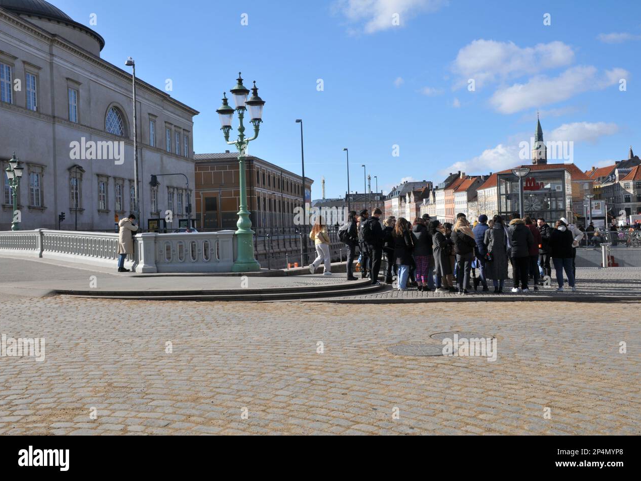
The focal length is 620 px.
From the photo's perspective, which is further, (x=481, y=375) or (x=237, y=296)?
(x=237, y=296)

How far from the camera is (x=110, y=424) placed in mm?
4672

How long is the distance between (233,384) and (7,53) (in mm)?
41873

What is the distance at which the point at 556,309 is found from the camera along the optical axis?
1178 cm

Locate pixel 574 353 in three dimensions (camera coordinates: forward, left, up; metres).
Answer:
(7.33, -3.00, -1.34)

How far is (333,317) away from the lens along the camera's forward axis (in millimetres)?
11133

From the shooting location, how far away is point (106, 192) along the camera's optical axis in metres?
52.5

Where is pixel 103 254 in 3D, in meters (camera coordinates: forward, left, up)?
(22.07, 7.71, -0.50)

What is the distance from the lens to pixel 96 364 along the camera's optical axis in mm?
6974

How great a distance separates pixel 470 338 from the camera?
8.39m

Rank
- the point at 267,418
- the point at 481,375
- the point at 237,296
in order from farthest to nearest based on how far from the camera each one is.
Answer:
the point at 237,296
the point at 481,375
the point at 267,418

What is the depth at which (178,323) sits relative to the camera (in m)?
10.4

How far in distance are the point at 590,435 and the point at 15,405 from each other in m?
4.59

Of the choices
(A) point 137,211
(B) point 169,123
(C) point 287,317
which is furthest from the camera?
(B) point 169,123

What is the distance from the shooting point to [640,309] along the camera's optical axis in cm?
1188

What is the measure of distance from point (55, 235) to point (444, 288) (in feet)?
55.9

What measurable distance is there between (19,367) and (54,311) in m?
5.70

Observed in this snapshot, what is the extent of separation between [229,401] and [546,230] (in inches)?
526

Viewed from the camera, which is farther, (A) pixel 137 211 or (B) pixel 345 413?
(A) pixel 137 211

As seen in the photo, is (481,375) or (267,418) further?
(481,375)

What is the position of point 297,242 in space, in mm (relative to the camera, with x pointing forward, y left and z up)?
(43532, 1629, -106)

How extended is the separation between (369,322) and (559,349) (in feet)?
11.3

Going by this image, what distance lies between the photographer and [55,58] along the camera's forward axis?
45.8 metres
